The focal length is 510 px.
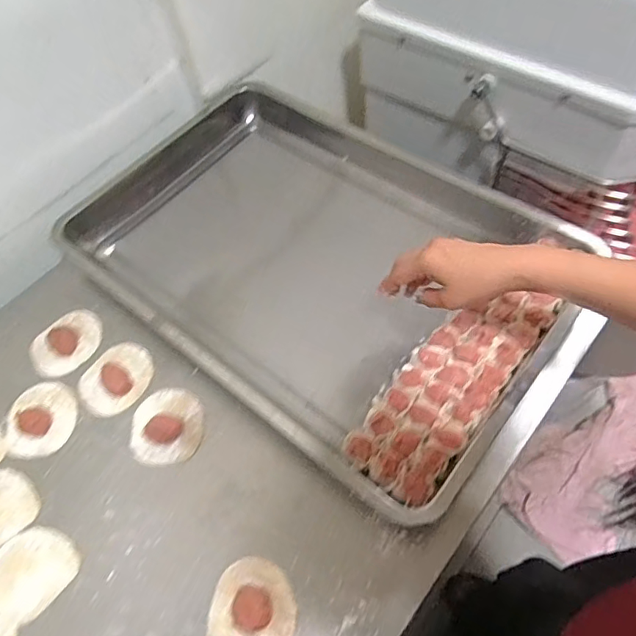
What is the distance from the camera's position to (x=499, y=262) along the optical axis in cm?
42.7

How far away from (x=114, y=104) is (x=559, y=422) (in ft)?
3.824

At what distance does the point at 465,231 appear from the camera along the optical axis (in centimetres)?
64.9

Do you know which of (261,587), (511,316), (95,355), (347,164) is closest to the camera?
(261,587)

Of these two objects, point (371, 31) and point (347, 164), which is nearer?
point (347, 164)

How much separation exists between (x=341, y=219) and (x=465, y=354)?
0.291m

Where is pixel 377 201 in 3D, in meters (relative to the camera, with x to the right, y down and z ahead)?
(0.081, -0.159, 0.699)

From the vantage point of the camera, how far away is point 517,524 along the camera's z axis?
1178mm

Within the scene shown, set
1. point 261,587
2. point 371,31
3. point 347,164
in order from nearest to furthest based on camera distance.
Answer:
point 261,587 < point 347,164 < point 371,31

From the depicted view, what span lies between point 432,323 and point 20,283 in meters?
0.526

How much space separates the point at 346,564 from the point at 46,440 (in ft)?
1.130

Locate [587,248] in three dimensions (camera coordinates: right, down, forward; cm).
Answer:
(30.0, -7.7, 57.1)

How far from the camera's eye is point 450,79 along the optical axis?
30.78 inches

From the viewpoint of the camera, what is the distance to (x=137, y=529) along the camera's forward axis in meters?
0.499

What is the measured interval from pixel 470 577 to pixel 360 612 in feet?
2.605

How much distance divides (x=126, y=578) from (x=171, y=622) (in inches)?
2.33

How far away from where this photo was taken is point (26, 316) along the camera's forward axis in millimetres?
649

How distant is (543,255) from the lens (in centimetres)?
41.5

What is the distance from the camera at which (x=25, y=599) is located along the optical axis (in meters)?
0.474

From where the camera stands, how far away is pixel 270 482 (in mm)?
514

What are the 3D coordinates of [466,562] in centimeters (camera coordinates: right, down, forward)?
(33.0, 54.3, 113.5)

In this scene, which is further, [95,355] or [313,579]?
[95,355]
